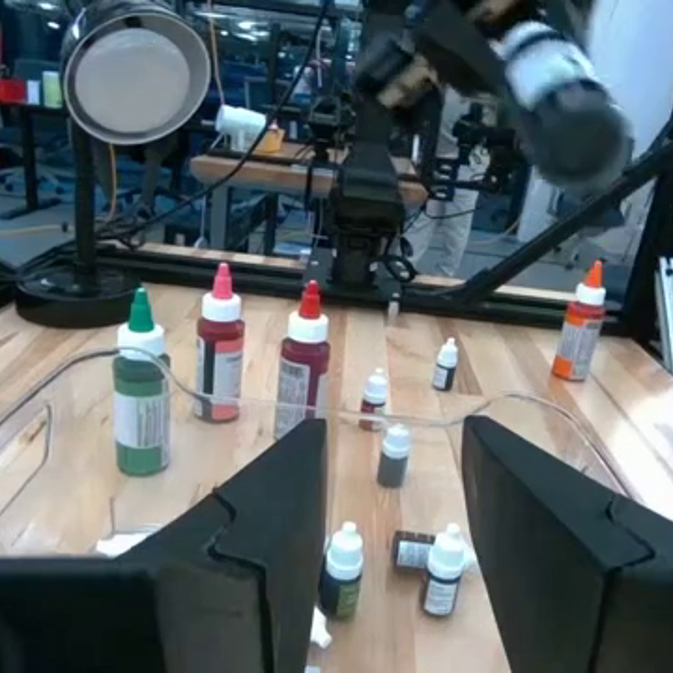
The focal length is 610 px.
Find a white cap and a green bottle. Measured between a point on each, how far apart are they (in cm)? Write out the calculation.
White cap: pixel (346, 559), depth ~ 29.6 cm
Green bottle: pixel (139, 380), depth ~ 36.9 cm
Offset in the image plane ~ 15.1 cm
Depth offset = 36.9 - 29.6 = 7.3 cm
Distance = sqrt(offset in the image plane**2 + depth offset**2) = sqrt(15.1**2 + 7.3**2) = 16.8 cm
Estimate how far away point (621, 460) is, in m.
0.488
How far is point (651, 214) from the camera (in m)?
0.752
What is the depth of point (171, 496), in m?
0.379
